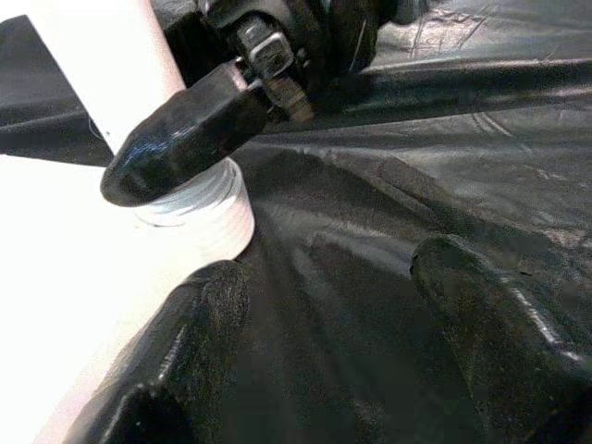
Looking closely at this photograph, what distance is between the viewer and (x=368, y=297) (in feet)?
0.498

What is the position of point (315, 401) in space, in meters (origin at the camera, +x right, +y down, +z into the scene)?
(0.006, 0.062, 0.130)

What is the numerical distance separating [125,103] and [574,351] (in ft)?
0.398

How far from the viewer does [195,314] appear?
7.0 centimetres

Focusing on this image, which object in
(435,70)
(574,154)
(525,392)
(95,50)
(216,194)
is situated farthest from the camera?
(435,70)

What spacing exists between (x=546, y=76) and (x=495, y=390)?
0.732 ft

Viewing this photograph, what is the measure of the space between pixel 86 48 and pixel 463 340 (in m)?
0.122

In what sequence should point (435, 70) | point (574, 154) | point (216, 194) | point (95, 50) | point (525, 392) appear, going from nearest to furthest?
point (525, 392), point (95, 50), point (216, 194), point (574, 154), point (435, 70)

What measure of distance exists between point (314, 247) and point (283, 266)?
1.7 centimetres

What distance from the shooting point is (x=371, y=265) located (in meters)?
0.162

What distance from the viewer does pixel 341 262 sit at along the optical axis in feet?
0.543

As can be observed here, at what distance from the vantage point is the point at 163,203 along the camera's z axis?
130 mm

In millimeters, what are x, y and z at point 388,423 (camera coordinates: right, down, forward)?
(29, 65, 121)

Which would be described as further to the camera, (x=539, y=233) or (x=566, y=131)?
(x=566, y=131)

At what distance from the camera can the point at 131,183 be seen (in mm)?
115

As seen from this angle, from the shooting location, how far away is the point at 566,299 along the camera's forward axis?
136mm

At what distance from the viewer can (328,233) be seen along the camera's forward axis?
177 mm

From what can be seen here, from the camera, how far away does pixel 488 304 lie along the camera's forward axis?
7.2cm

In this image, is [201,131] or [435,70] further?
[435,70]

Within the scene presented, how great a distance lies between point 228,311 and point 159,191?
0.174 ft

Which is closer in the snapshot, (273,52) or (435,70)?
(273,52)

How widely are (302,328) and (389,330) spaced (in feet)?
0.110

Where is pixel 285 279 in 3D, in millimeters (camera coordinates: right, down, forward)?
(-6, 25, 165)
